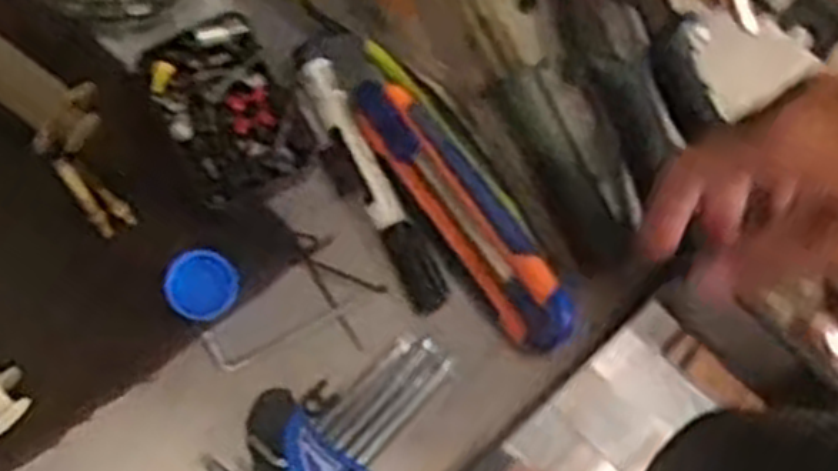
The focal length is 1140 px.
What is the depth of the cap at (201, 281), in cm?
53.0
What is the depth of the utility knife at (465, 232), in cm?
52.7
